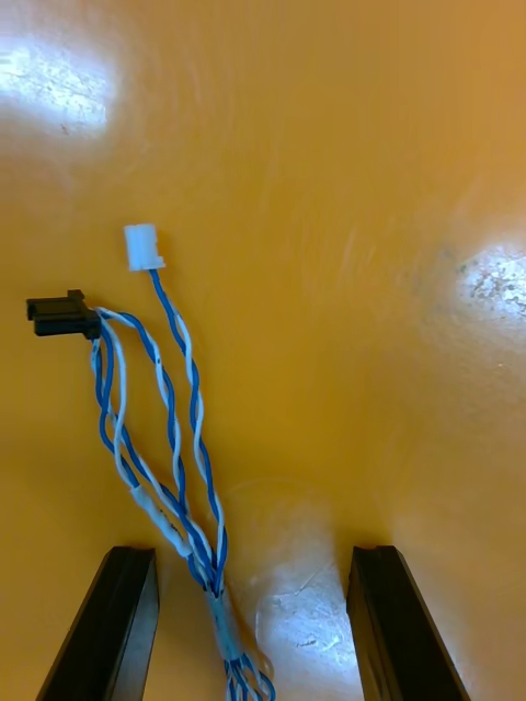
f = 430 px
> I'd like the distance from the camera to the black plug at (x=59, y=313). Measure in cm. Reply in plain English.
Around 7.7 centimetres.
> I'd like the distance from the camera to the spot at (x=189, y=58). Measure in cm. Reply in plain English.
Around 7.8 centimetres.
> I'd like the distance from the camera to the spot at (x=130, y=99). Measure in cm. Reply in plain English.
Around 7.9 centimetres.
> I'd like the distance from the camera to the spot at (x=445, y=206). Measure in cm. Reply in plain English.
Around 8.3 centimetres.
